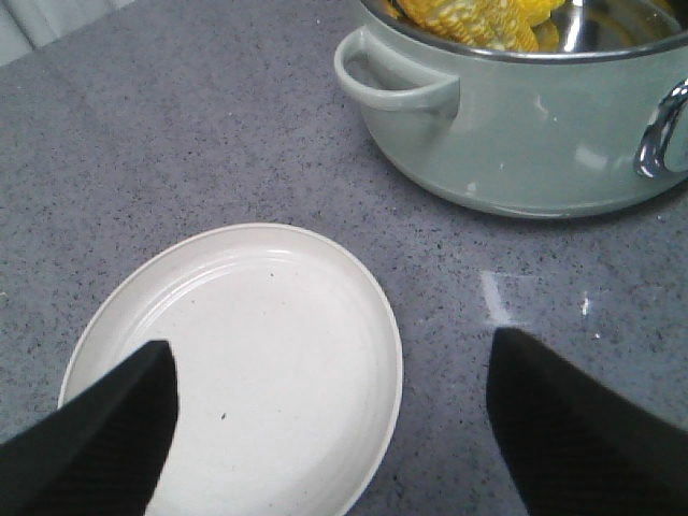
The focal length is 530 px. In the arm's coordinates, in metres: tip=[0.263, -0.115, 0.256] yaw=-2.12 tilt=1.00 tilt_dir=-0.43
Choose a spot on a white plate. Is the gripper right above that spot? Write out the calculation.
White plate: pixel (270, 355)
Spot straight below the gripper: (391, 503)
Offset right in the image ~ -0.066 m
Offset up in the image ~ 0.079 m
Image right, in the arm's axes = (cos(yaw), sin(yaw)) = (cos(-2.12), sin(-2.12)) = (-0.522, -0.853)
Image up, in the arm's axes = (-sin(yaw), cos(yaw)) = (0.853, -0.522)
Move = offset right * image right + offset up * image up = -0.066 * (-0.522, -0.853) + 0.079 * (0.853, -0.522) = (0.102, 0.015) m
New position = tip + move = (0.263, -0.115) + (0.102, 0.015) = (0.365, -0.100) m
Length of the move = sqrt(0.102**2 + 0.015**2) = 0.103 m
Lined up (within 0.02 m)? 0.103 >= 0.02, so no
